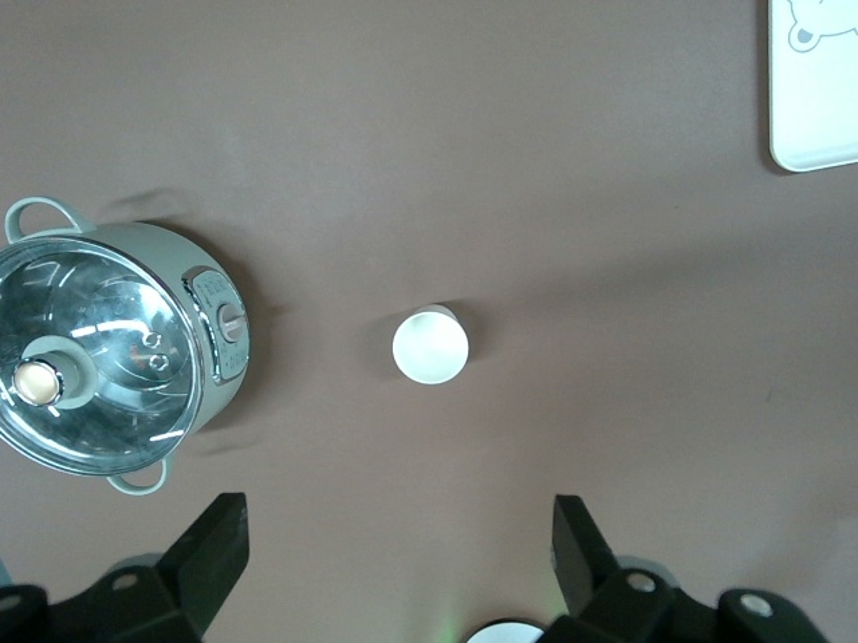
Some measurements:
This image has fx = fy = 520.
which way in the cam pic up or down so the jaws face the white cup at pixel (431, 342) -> Up.
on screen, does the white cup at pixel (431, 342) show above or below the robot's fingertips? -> Above.
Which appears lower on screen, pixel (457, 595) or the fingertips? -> Pixel (457, 595).
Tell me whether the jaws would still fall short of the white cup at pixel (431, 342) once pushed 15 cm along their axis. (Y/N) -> Y.
